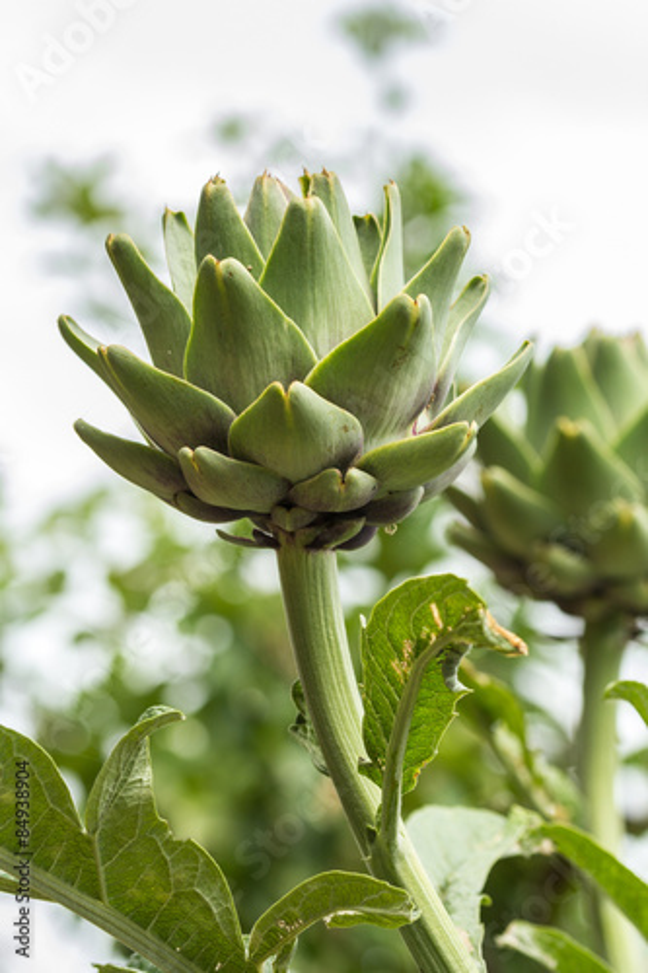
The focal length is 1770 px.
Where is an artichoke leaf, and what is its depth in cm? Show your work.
Location: (316, 277)
Opposite edges: (292, 201), (335, 345)
Span in pixels = sqrt((335 - 292)^2 + (345 - 201)^2) = 150 px
Physical span: about 3.6 cm
Distance from the camera = focal length * physical span / span in pixels = 1770 * 3.6 / 150 = 42.5 cm
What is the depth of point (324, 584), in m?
0.435
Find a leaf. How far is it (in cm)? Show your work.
Location: (423, 660)
Opposite edges: (378, 783), (452, 575)
Span in pixels = sqrt((452 - 378)^2 + (783 - 575)^2) = 221 px
Physical span: about 5.3 cm
Distance from the camera = focal length * physical span / span in pixels = 1770 * 5.3 / 221 = 42.4 cm
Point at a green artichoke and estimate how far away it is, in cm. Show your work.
Location: (294, 366)
Opposite edges: (65, 335), (508, 390)
Span in pixels = sqrt((508 - 65)^2 + (390 - 335)^2) = 446 px
Physical span: about 10.6 cm
Distance from the camera = focal length * physical span / span in pixels = 1770 * 10.6 / 446 = 42.1 cm
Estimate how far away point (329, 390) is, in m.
0.413
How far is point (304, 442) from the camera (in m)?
0.409
